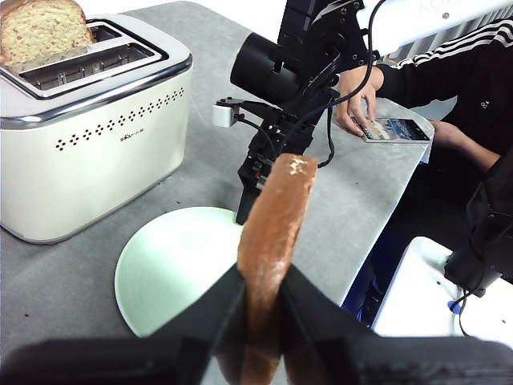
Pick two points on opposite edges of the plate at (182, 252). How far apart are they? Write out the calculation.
Physical span ≈ 17.9 cm
Opposite edges: (118, 303), (233, 213)
Span in pixels = √((233 - 118)² + (303 - 213)²) = 146 px
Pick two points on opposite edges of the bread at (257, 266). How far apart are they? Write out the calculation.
Physical span ≈ 1.5 cm
Opposite edges: (237, 262), (286, 272)
Span in pixels = √((286 - 237)² + (272 - 262)²) = 50 px
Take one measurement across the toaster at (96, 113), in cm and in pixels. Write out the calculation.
Physical span ≈ 25.0 cm
Opposite edges: (96, 18), (96, 220)
Span in pixels = 220 - 18 = 202 px
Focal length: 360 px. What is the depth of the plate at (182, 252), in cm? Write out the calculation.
Depth = focal length · physical span / span in pixels = 360 · 17.9 / 146 = 44.1 cm
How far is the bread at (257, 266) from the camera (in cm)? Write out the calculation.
Depth = focal length · physical span / span in pixels = 360 · 1.5 / 50 = 10.8 cm
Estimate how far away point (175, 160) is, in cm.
52.1
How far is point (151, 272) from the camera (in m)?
0.418
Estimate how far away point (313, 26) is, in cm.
36.3
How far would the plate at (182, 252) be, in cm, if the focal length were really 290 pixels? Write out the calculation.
Depth = focal length · physical span / span in pixels = 290 · 17.9 / 146 = 35.6 cm
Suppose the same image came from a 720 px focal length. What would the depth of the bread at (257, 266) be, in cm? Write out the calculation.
Depth = focal length · physical span / span in pixels = 720 · 1.5 / 50 = 21.6 cm
